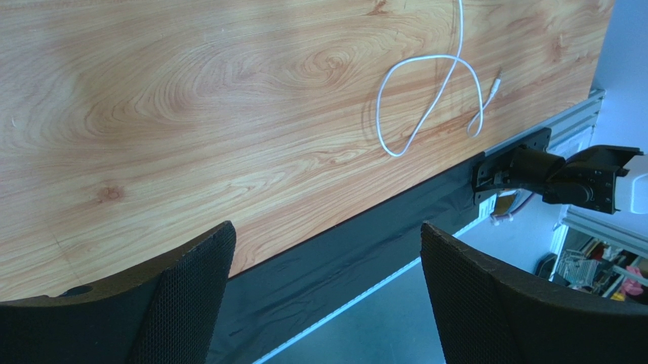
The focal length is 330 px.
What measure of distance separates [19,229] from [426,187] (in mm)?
390

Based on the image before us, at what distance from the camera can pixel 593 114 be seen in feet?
2.128

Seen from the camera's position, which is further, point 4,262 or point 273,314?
point 273,314

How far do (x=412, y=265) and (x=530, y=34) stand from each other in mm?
350

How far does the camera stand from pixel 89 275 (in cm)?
23.7

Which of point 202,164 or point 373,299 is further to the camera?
point 373,299

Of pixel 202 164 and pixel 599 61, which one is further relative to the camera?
pixel 599 61

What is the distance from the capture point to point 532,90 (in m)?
0.487

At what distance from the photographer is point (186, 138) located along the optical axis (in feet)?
0.788

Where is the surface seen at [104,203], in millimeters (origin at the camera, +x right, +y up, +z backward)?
(-155, -13, -225)

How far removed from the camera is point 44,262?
0.218m

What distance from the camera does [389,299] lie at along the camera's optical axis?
466 millimetres

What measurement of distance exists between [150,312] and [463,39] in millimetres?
396

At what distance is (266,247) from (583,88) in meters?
0.625

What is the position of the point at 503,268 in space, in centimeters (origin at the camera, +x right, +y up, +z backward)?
(5.0, -2.4, -9.3)

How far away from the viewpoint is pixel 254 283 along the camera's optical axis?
12.74 inches

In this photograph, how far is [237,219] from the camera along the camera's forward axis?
0.289 meters

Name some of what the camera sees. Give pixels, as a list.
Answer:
- loose white cable [378,110]
